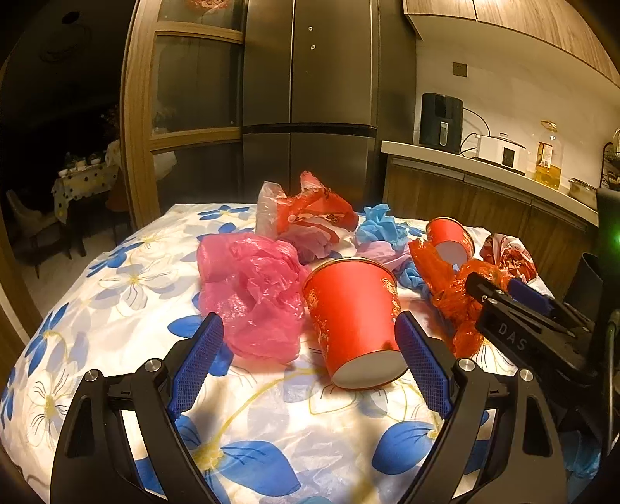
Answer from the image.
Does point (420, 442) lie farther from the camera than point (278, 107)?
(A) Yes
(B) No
B
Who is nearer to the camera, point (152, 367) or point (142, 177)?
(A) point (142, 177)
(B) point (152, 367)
B
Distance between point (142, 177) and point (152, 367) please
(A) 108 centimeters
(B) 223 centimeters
A
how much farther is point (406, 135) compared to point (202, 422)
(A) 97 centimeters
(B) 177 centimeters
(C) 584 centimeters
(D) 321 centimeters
A
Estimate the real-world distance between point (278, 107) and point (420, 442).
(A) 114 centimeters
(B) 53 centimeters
A
